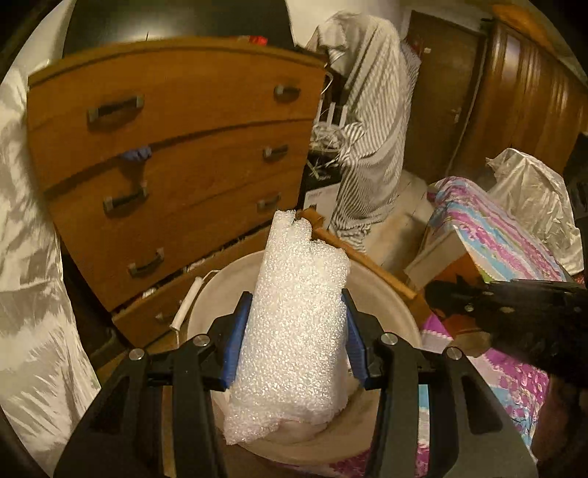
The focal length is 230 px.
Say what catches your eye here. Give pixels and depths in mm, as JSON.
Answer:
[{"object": "white bucket", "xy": [382, 294], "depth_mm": 255}]

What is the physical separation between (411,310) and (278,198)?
1.960 feet

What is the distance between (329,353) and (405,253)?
4.109 feet

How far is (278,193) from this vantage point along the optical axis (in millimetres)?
747

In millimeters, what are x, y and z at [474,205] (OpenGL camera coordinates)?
(684, 147, -656)

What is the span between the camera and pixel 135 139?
287 millimetres

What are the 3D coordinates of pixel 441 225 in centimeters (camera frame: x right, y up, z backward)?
(42.8, 5.4, -56.4)

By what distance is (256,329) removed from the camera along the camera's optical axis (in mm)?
82

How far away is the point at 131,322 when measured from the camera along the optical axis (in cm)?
45.8

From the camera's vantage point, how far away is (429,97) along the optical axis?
5.658 ft

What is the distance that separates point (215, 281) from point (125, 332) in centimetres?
49.3

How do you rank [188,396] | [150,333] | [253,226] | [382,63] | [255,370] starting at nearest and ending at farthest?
[188,396] < [255,370] < [150,333] < [253,226] < [382,63]

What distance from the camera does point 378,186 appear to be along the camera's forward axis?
47.30 inches

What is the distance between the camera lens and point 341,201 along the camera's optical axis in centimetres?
105.1

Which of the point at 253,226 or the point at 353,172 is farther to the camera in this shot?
the point at 353,172

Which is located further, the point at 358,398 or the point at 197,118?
the point at 197,118

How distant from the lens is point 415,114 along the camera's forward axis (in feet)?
6.29

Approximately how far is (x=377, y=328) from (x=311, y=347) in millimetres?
28
